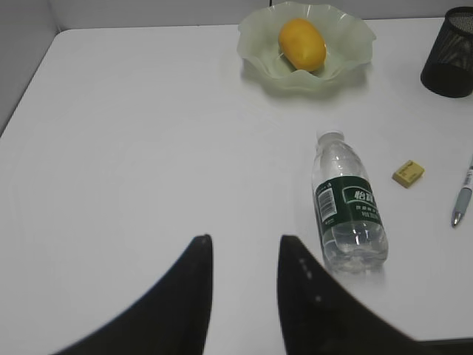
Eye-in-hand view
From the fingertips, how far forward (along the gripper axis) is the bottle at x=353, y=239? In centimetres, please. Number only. 19.5
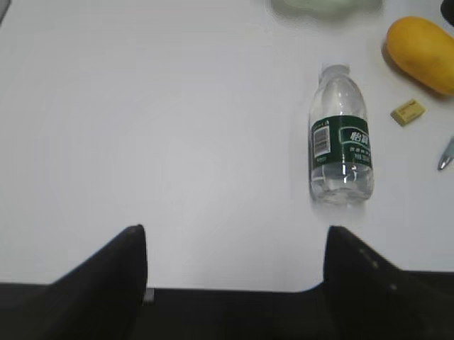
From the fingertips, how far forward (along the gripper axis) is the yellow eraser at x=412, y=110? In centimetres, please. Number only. 31.5
